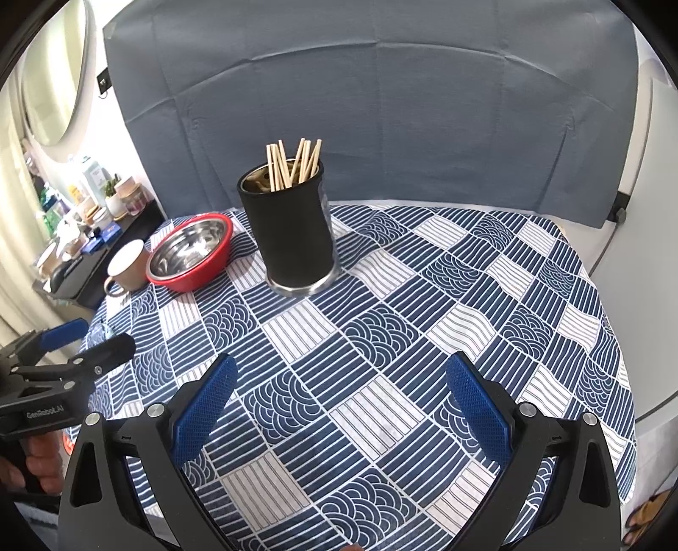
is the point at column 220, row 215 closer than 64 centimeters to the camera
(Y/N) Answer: Y
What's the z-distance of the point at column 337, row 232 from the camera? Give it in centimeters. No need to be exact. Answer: Depth: 45 centimeters.
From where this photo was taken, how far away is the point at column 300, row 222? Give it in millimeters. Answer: That's 291 millimeters.
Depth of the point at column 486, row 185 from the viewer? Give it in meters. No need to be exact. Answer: That's 0.42 meters.
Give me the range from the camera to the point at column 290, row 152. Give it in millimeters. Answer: About 436 millimeters.
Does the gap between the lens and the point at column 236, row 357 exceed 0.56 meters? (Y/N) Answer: N
